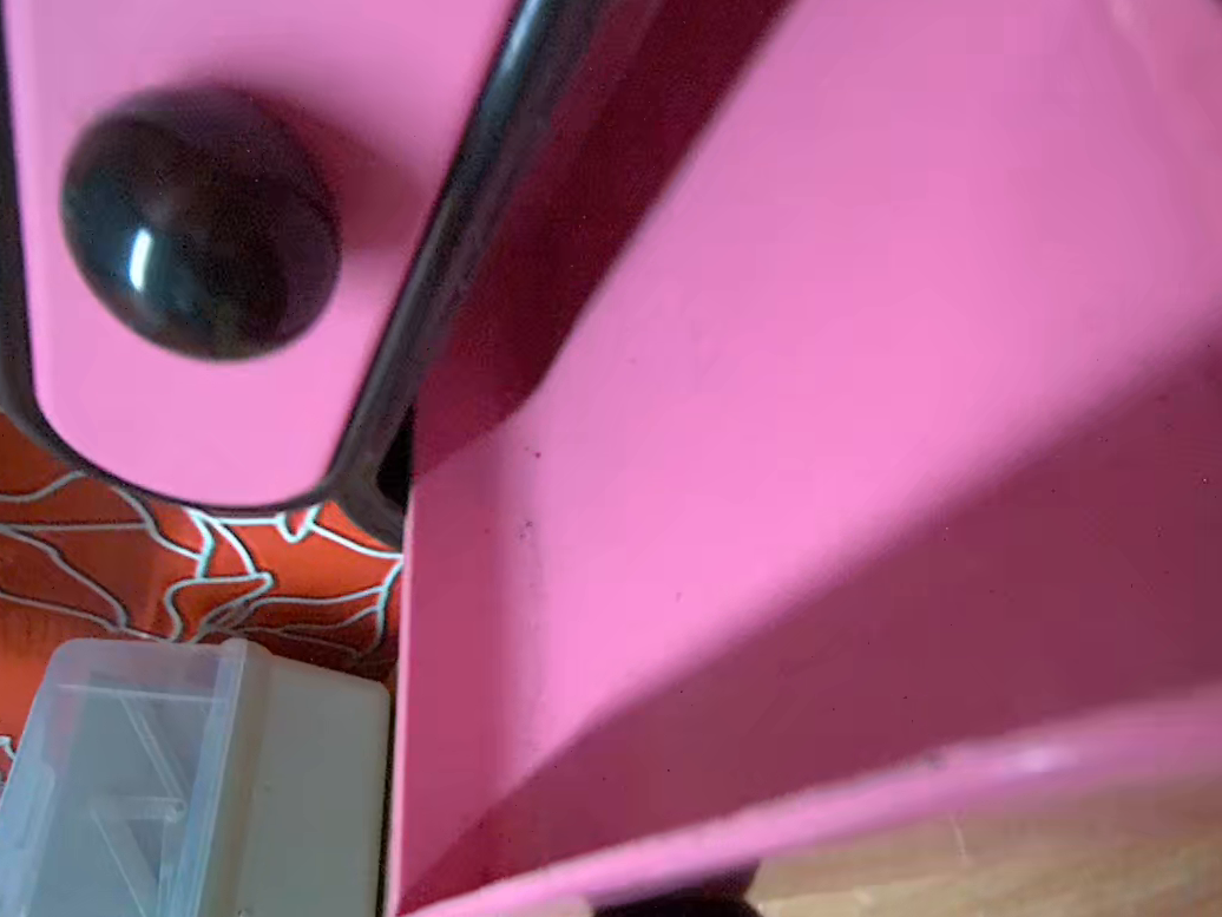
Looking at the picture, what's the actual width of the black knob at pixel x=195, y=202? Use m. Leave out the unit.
0.030
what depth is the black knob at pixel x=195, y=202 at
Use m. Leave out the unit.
0.092
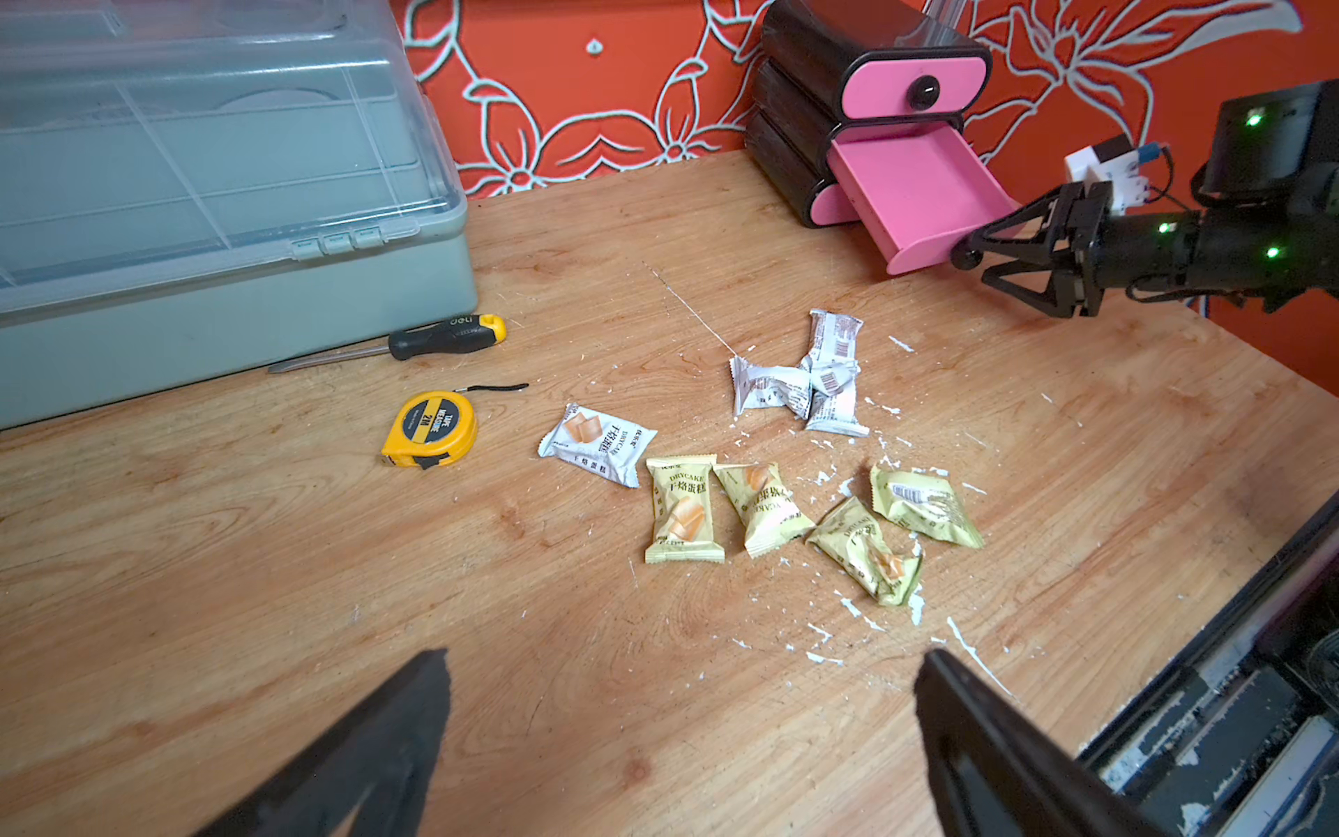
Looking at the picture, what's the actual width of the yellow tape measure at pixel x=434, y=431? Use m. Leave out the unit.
0.062
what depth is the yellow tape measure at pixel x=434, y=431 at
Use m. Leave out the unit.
0.357
